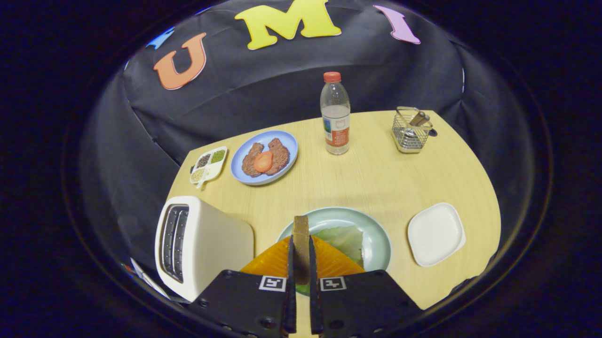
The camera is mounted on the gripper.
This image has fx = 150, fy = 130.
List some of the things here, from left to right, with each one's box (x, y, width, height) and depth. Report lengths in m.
white divided condiment dish: [190, 146, 38, 43]; 0.424 m
blue plate: [230, 131, 68, 54]; 0.446 m
brown meat patty: [242, 143, 22, 34]; 0.402 m
tomato slice: [253, 151, 20, 22]; 0.388 m
brown meat patty: [265, 138, 25, 38]; 0.405 m
green plate: [277, 207, 114, 64]; 0.221 m
green lettuce leaf: [296, 226, 68, 70]; 0.227 m
clear plastic bottle: [320, 72, 30, 83]; 0.267 m
metal wire basket: [391, 107, 42, 46]; 0.320 m

